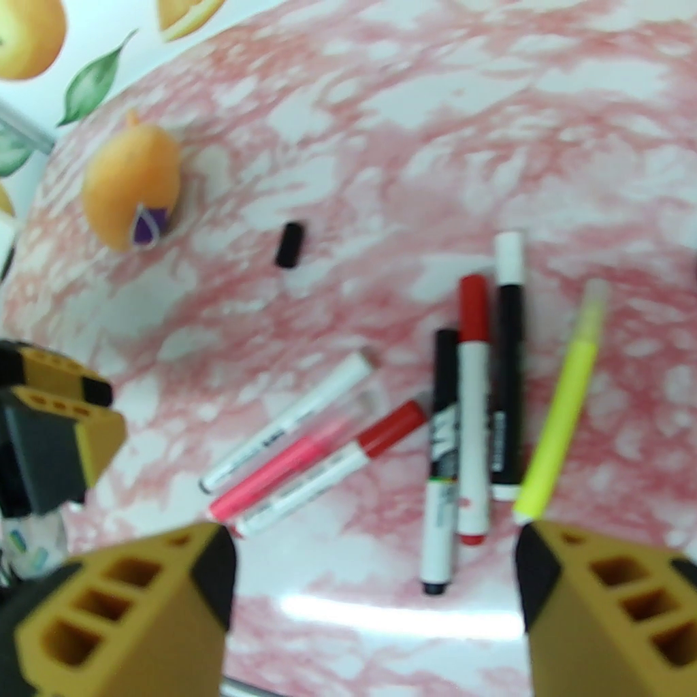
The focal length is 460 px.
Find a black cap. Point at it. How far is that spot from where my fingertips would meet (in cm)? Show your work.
Where the fingertips would meet: pixel (386, 554), depth ≈ 9.0 cm
Black cap: pixel (446, 337), depth ≈ 24.5 cm
Ahead = object depth − fingertip depth = 24.5 − 9.0 = 15.5 cm
Right of the fingertips ≈ 3.6 cm
Down from the fingertips ≈ -4.4 cm
Distance = √(ahead² + right² + down²) = √(15.5² + 3.6² + (-4.4)²) = 16.5 cm
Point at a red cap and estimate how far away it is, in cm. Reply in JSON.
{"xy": [474, 286], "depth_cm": 24.3}
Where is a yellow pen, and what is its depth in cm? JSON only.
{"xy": [546, 463], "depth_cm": 20.5}
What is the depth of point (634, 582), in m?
0.058
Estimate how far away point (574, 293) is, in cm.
23.5
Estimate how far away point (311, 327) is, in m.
0.292
